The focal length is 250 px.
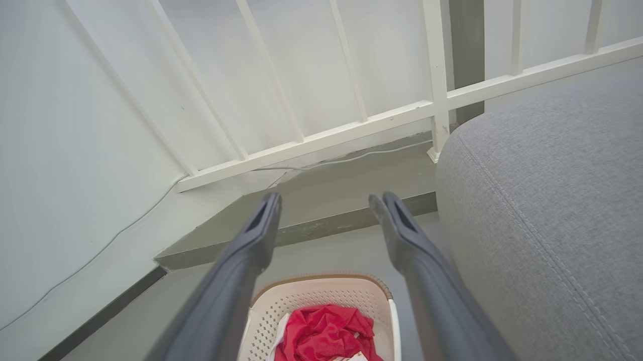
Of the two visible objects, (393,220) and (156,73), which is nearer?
(393,220)

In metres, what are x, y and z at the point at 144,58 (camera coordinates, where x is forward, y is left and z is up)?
(0.698, 0.517, 0.356)

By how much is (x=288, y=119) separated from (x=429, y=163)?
44.3 cm

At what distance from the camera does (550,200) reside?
227mm

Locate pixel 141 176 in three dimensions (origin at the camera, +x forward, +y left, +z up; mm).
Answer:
(760, 567, 12)

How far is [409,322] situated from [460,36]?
0.843 m

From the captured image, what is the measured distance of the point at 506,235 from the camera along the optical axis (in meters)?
0.249

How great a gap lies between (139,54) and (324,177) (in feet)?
2.211

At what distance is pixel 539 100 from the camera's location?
0.342 meters

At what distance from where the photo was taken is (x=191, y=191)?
34.36 inches

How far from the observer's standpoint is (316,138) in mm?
718

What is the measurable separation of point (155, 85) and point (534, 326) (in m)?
0.955

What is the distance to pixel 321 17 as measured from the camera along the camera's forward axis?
774mm

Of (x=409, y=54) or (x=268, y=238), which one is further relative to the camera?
(x=409, y=54)

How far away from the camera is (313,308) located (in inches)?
19.27

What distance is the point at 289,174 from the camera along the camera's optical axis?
39.47 inches

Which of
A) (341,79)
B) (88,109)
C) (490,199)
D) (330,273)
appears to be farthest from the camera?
(341,79)

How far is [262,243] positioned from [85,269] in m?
0.980

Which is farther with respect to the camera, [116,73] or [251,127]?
[251,127]

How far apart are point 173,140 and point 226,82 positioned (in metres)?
0.286

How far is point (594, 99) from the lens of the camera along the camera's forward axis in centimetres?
28.6

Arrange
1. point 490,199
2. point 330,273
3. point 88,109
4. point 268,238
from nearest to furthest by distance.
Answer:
point 268,238 < point 490,199 < point 330,273 < point 88,109

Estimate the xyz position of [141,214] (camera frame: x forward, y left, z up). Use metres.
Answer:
(0.786, 0.585, -0.112)
